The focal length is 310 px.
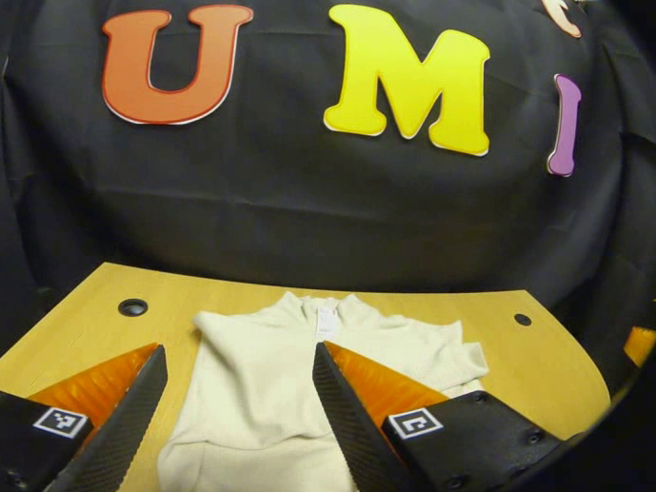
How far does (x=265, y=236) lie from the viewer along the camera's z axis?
0.513 m

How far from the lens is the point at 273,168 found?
1.526 ft

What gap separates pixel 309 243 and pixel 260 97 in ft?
0.949

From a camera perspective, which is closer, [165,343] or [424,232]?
[165,343]

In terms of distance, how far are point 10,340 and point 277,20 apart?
3.465 feet

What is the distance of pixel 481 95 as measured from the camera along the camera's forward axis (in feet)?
1.491

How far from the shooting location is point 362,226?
1.721ft

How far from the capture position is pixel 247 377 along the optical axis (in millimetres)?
334

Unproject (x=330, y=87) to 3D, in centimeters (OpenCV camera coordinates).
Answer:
(1.9, -27.7, 41.7)

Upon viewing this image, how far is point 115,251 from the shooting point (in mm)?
503

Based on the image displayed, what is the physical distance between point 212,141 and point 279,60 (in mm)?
189

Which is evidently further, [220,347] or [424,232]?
[424,232]

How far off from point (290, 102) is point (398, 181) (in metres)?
0.227

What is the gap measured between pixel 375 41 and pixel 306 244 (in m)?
0.411

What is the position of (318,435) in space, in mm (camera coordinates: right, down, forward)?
(7, 244, 286)

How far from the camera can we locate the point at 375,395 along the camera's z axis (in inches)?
4.02

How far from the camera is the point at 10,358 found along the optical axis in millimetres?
226

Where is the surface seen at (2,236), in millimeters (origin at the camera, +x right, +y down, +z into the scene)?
(-726, -5, 392)

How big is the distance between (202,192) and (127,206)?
0.153 meters

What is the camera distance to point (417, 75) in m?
0.417

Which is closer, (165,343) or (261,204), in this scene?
(165,343)
